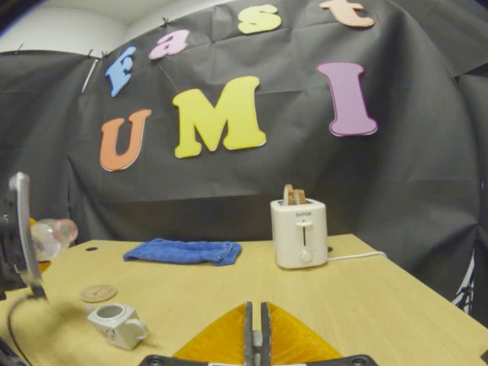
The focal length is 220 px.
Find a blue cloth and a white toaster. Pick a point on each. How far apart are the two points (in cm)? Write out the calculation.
Blue cloth: pixel (171, 252), depth ≈ 64.2 cm
White toaster: pixel (299, 219), depth ≈ 49.7 cm
Difference across the image ≈ 38.3 cm
Depth difference = 64.2 − 49.7 = 14.5 cm
Total distance = √(difference across the image² + depth difference²) = √(38.3² + 14.5²) = 41.0 cm
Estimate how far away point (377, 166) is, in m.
0.641
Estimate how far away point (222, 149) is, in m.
0.773
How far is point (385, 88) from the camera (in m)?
0.568
